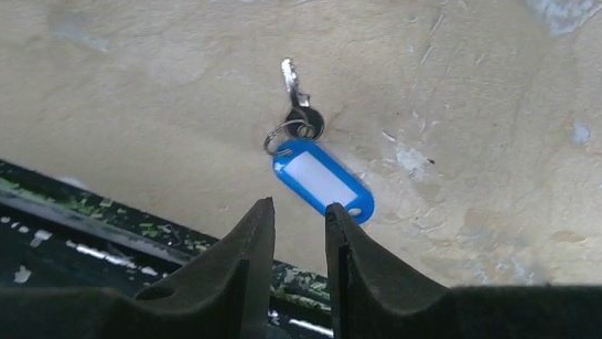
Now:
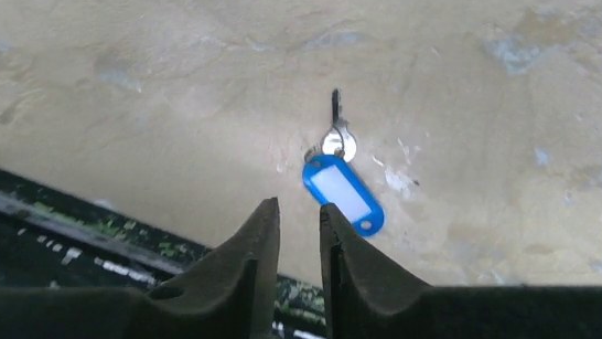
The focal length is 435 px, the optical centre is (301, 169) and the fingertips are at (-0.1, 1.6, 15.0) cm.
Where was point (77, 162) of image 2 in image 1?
[38, 135]
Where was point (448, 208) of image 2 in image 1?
[466, 190]
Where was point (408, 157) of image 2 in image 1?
[424, 131]
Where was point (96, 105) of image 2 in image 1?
[53, 68]
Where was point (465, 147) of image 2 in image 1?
[492, 120]
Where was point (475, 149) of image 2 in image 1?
[504, 123]
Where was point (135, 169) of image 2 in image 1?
[105, 143]
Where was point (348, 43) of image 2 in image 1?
out of view
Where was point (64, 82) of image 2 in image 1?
[13, 39]
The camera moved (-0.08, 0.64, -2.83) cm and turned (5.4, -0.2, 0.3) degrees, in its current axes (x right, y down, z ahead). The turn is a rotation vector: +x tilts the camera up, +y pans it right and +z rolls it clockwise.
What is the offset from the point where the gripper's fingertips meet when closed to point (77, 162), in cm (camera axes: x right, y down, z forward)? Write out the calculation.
Same point in image 1: (38, 135)
Lens distortion: small
Without the rotation = (38, 135) rotated by (-5.4, 0.2, -0.3) degrees = (41, 177)
Disparity in x = 41 - 77 = -36 px
Pixels from centre = 41 - 301 = -260 px
Depth = (focal length × move right - pixels from centre × move ahead) / disparity = (435 × (-0.08) - (-260) × (-2.83)) / (-36) = (-34.8 - 735.8) / (-36) = -770.6 / (-36) = 21.4 cm
Right of the camera = (x - centre x) × depth / focal length = (77 - 301) × 21.4 / 435 = -11.0 cm
Down from the camera = (y - centre y) × depth / focal length = (162 - 169) × 21.4 / 435 = -0.3 cm
Offset = (right, down, depth) - fingertips = (-11.0, -0.3, 21.4) - (-0.1, 1.6, 15.0) = (-10.9, -1.9, 6.4) cm
Would the fingertips close on that exact spot? no
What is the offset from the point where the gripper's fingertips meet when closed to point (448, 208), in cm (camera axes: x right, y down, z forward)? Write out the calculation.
Same point in image 1: (466, 190)
Lens distortion: small
Without the rotation = (466, 190) rotated by (-5.4, 0.2, -0.3) degrees = (469, 231)
Disparity in y = 231 - 208 = 23 px
Pixels from centre = 231 - 169 = 62 px
Depth = (focal length × move down - pixels from centre × move ahead) / disparity = (435 × 0.64 - 62 × (-2.83)) / 23 = (278.4 - (-175.46)) / 23 = 453.86 / 23 = 19.7 cm
Right of the camera = (x - centre x) × depth / focal length = (448 - 301) × 19.7 / 435 = 6.7 cm
Down from the camera = (y - centre y) × depth / focal length = (208 - 169) × 19.7 / 435 = 1.8 cm
Offset = (right, down, depth) - fingertips = (6.7, 1.8, 19.7) - (-0.1, 1.6, 15.0) = (6.8, 0.2, 4.7) cm
Would the fingertips close on that exact spot? no
